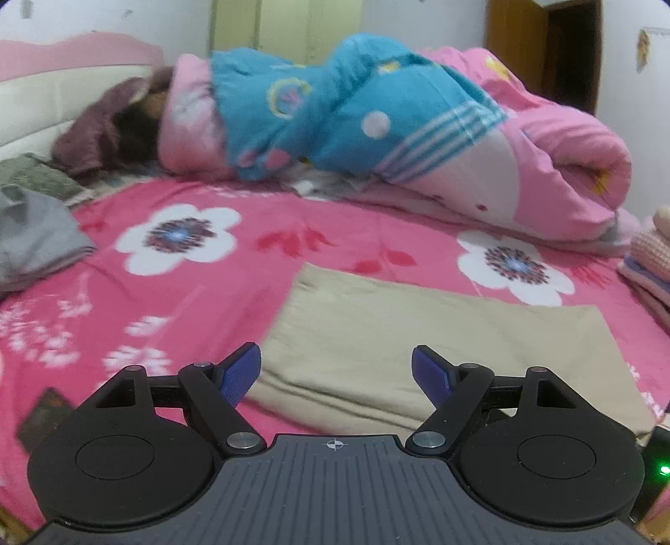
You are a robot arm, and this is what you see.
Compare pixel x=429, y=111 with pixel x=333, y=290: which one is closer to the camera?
Pixel x=333, y=290.

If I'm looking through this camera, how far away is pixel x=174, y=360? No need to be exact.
276mm.

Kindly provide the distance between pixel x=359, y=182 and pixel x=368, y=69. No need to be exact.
276mm.

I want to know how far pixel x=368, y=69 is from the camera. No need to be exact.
609mm.

